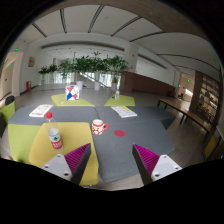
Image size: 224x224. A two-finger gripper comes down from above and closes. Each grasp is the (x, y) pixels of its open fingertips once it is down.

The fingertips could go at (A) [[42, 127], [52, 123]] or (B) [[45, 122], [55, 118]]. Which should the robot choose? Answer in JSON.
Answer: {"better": "B", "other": "misses"}

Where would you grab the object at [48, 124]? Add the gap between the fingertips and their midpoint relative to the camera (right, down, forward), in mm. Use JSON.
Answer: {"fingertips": [[44, 121], [55, 119]], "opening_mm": 55, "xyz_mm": [-280, 39, 318]}

